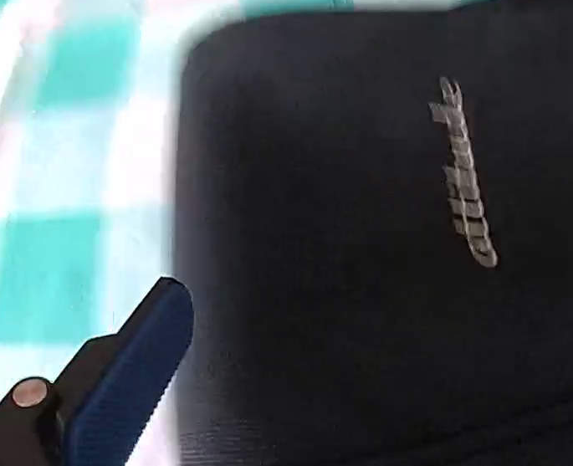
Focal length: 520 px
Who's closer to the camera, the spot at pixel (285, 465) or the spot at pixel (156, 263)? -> spot at pixel (285, 465)
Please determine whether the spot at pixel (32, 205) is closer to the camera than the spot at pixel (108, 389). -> Nope.
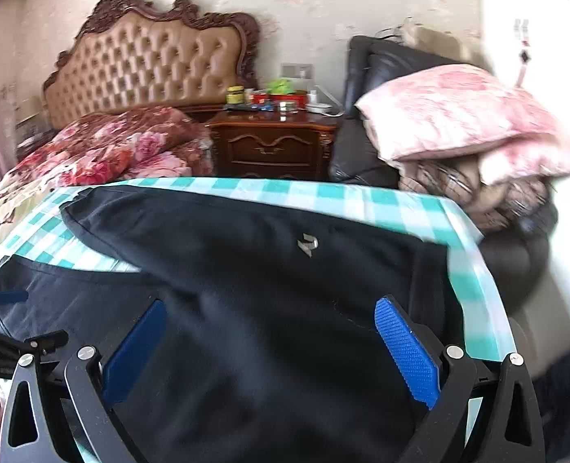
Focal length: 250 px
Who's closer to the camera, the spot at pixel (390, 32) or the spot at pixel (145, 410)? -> spot at pixel (145, 410)
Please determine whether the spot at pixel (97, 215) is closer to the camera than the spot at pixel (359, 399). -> Nope.
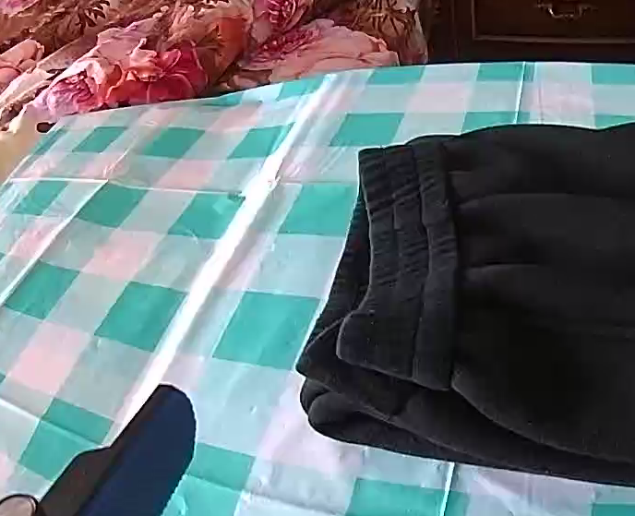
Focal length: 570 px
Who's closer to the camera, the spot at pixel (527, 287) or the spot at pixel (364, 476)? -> spot at pixel (527, 287)
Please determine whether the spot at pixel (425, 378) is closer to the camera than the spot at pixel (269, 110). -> Yep.
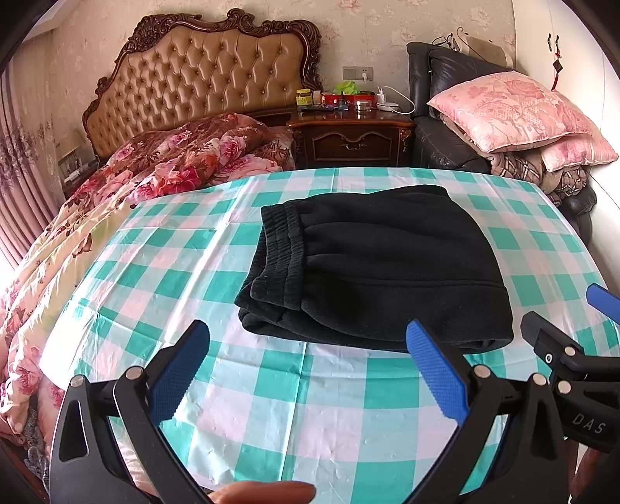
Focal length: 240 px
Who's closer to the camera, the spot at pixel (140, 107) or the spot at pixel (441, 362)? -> spot at pixel (441, 362)
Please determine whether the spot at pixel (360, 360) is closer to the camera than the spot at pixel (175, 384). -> Nope.
